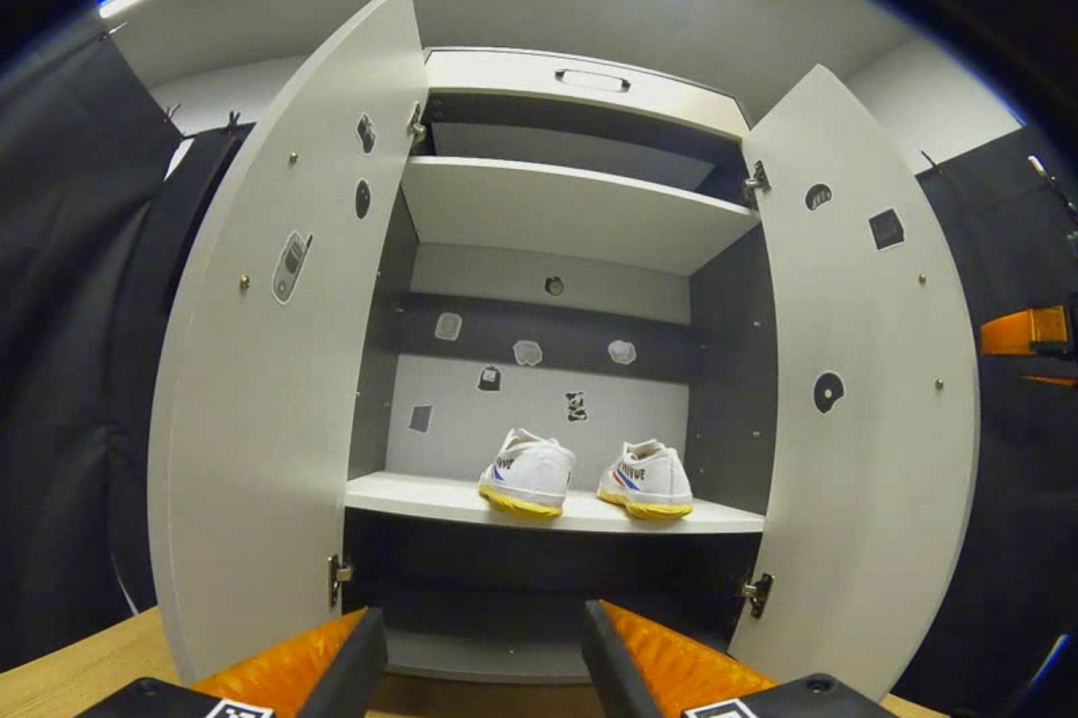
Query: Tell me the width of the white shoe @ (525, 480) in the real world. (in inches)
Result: 2.9 in
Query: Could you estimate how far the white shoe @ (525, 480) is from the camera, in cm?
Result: 37.8 cm
